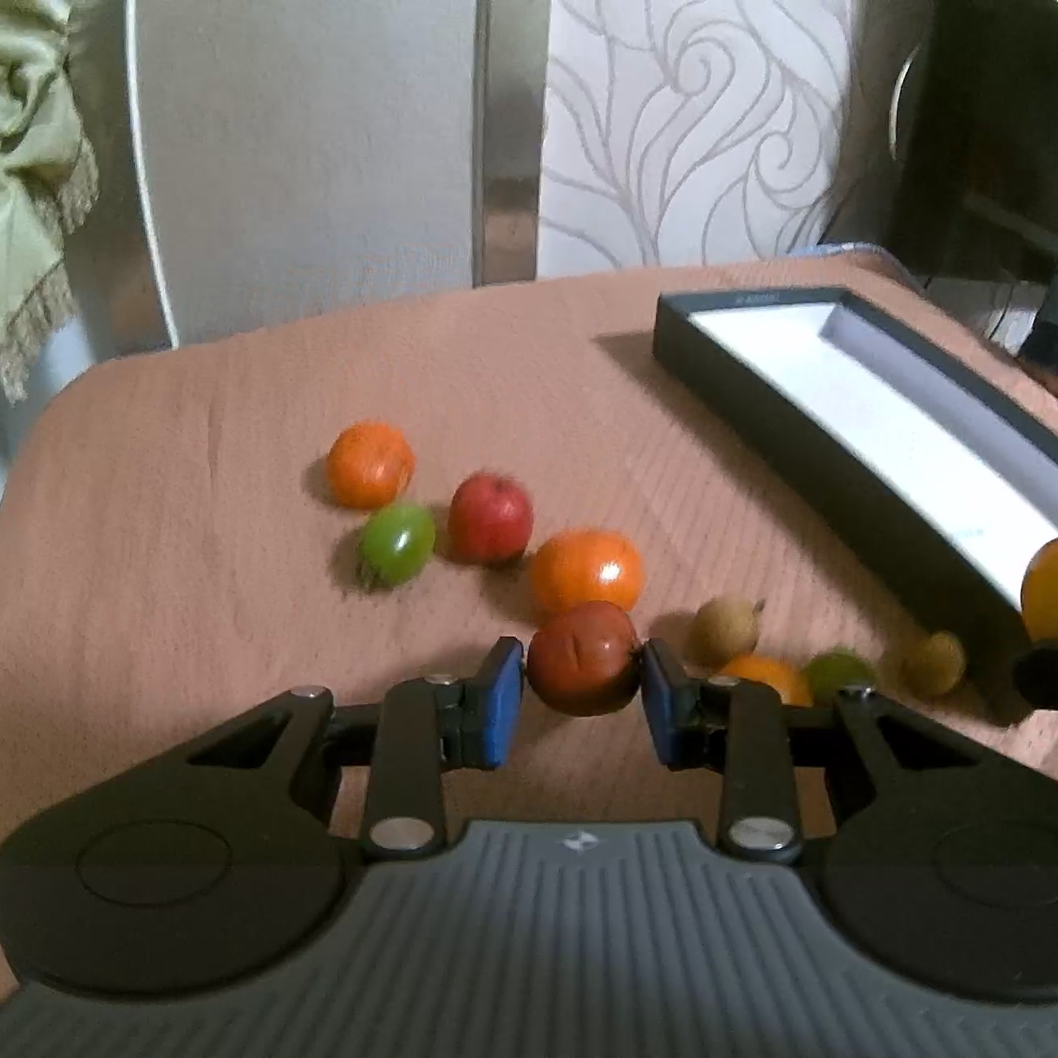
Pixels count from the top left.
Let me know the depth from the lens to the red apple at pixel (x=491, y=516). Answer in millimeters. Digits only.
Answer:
221
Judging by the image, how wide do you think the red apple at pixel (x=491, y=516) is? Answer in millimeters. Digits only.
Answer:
32
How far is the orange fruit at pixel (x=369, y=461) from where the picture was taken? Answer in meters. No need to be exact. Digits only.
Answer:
0.24
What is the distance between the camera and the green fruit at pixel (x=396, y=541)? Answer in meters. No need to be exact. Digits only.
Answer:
0.21
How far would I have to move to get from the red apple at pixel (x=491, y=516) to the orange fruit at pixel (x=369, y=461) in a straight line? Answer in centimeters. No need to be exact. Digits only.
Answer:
6
